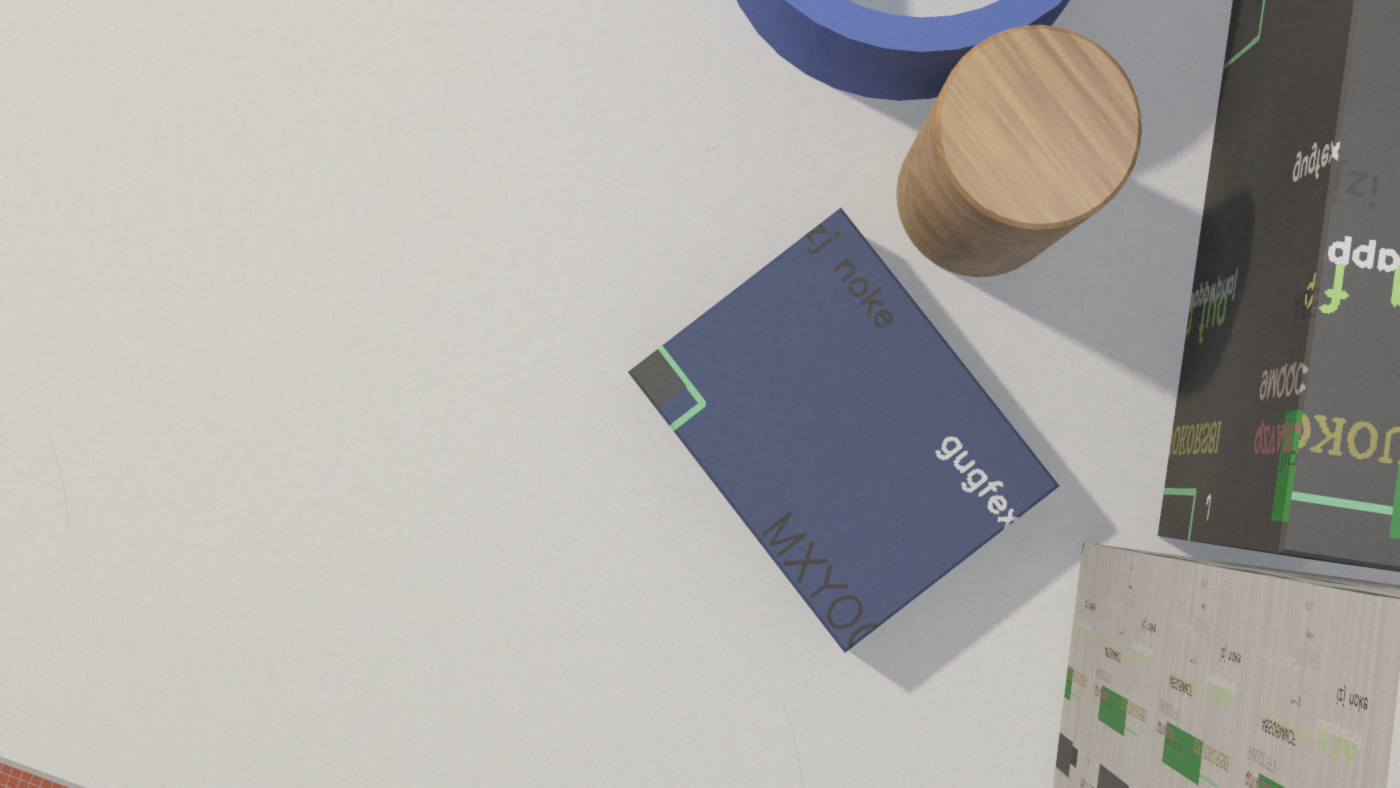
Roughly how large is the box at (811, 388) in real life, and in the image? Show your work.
True size ~ 8.1 cm
Edge pixels: (734, 289), (952, 569)
Size in the image = sqrt((952 - 734)**2 + (569 - 289)**2) = 355 px
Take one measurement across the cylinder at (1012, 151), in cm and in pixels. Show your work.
True size ~ 3.9 cm
Edge pixels: (931, 108), (1107, 202)
Size in the image = sqrt((1107 - 931)**2 + (202 - 108)**2) = 200 px
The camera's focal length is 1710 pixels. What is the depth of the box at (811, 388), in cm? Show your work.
Distance = focal length * true size / size in the image = 1710 * 8.1 / 355 = 39.0 cm
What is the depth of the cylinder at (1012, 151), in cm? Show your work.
Distance = focal length * true size / size in the image = 1710 * 3.9 / 200 = 33.3 cm
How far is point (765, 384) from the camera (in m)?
0.39
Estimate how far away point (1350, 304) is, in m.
0.32
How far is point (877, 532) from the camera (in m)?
0.39
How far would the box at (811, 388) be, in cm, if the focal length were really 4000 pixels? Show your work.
Distance = focal length * true size / size in the image = 4000 * 8.1 / 355 = 91.3 cm
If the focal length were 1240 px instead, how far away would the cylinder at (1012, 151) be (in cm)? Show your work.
Distance = focal length * true size / size in the image = 1240 * 3.9 / 200 = 24.2 cm
